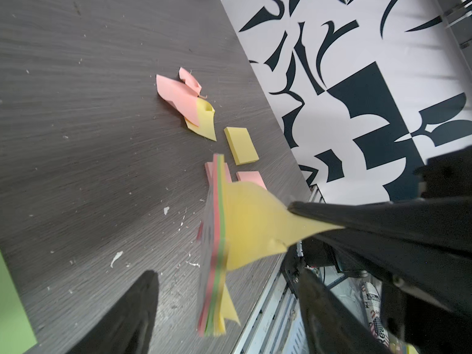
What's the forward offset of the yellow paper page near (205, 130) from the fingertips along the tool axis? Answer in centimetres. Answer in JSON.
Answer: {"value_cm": 30.2}
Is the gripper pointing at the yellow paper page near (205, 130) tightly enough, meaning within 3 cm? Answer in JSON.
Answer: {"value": false}
